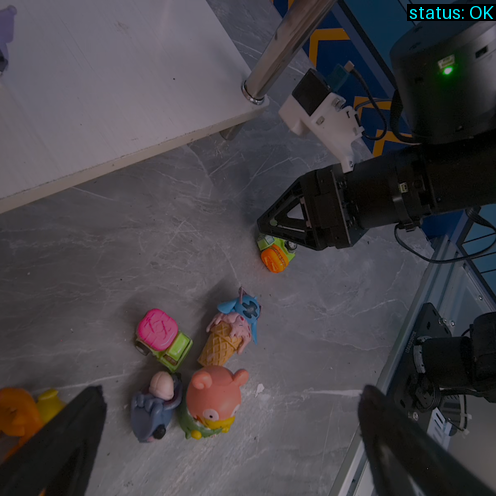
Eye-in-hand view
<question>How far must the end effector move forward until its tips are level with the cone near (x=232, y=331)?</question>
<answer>approximately 0.126 m</answer>
